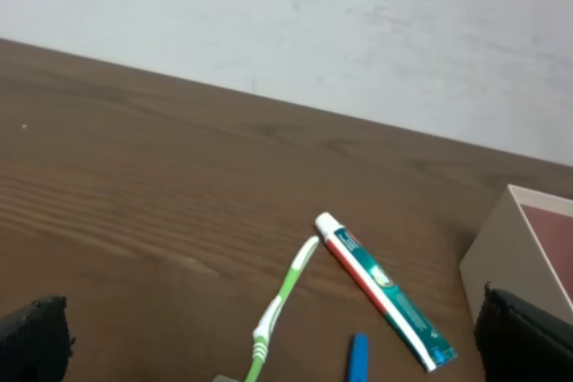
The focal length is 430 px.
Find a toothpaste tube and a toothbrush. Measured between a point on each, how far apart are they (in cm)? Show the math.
Toothpaste tube: at (434, 352), depth ~ 28.9 cm
Toothbrush: at (264, 332), depth ~ 27.8 cm
Difference in the image plane ~ 11.7 cm
Depth difference = 28.9 - 27.8 = 1.1 cm
Straight-line distance = sqrt(difference in the image plane**2 + depth difference**2) = sqrt(11.7**2 + 1.1**2) = 11.8 cm
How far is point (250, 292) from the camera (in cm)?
31.3
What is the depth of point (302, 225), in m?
0.390
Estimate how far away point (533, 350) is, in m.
0.076
